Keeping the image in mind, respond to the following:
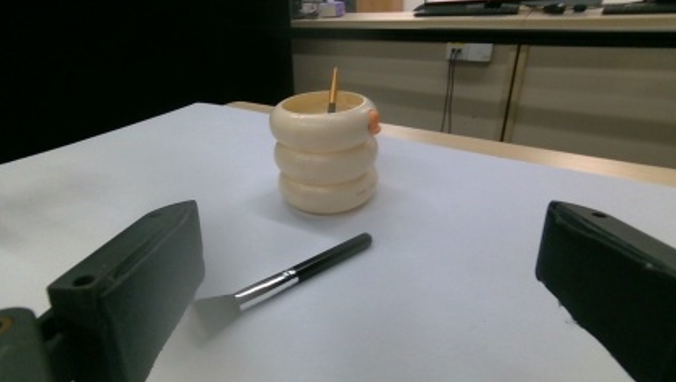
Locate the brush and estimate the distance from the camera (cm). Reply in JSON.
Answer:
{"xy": [291, 278], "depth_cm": 25.3}

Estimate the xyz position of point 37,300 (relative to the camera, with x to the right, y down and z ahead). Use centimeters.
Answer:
(-22.2, 8.1, 25.7)

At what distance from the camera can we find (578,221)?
0.228 ft

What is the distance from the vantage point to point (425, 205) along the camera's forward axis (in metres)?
0.35

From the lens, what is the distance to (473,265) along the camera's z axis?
0.881ft

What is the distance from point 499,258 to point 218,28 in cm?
138.5

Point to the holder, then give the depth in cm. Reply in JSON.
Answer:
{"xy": [325, 150], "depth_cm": 30.2}

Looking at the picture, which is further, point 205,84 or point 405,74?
point 405,74

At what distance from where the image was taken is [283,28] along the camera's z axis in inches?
53.27

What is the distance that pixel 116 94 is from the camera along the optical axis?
1033 millimetres

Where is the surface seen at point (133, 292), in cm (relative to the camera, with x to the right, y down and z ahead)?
(-3.7, 1.8, 6.2)

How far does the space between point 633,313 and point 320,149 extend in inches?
10.08

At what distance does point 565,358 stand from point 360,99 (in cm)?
25.7

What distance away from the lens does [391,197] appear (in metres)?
0.36

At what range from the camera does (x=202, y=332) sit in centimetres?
22.6

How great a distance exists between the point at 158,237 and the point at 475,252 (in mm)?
260

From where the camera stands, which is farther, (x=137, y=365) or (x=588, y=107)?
(x=588, y=107)

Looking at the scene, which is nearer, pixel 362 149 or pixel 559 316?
pixel 559 316

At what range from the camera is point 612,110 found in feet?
4.10
